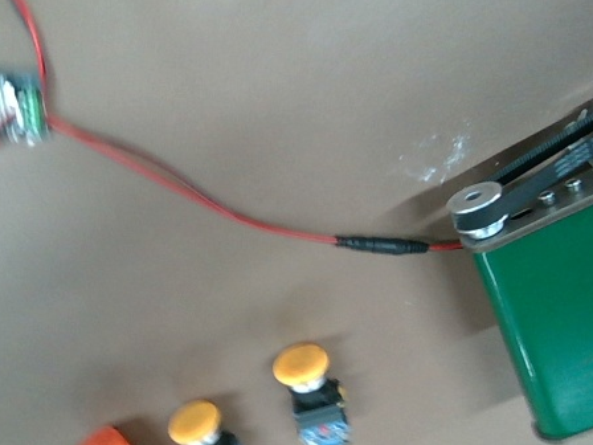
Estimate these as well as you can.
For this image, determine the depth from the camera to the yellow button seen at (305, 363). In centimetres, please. That's 35.3 centimetres.
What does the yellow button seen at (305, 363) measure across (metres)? I'd put it at 0.039 metres.
